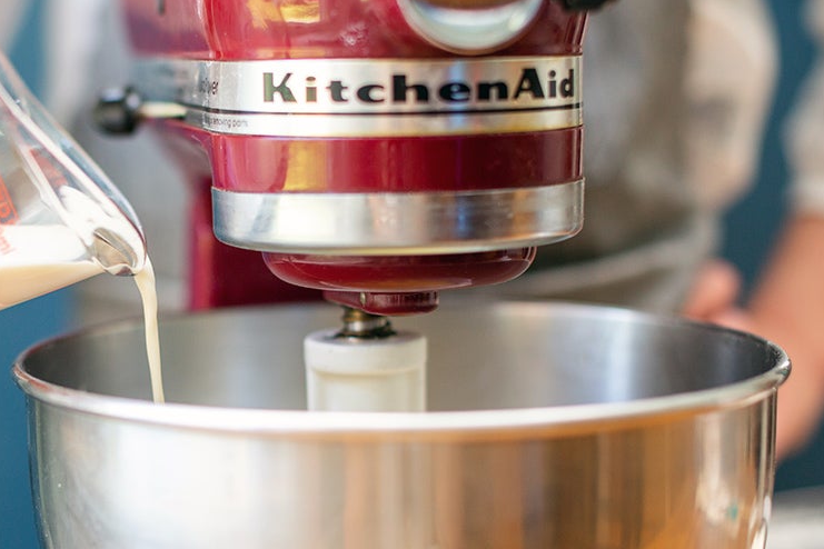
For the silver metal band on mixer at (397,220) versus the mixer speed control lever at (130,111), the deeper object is the mixer speed control lever.
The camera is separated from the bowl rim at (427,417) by 53.8 centimetres.
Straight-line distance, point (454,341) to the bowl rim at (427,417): 23.5 centimetres.
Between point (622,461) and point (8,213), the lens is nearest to point (622,461).
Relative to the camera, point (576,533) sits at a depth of 55.4 centimetres.
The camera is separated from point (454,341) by 76.9 centimetres.
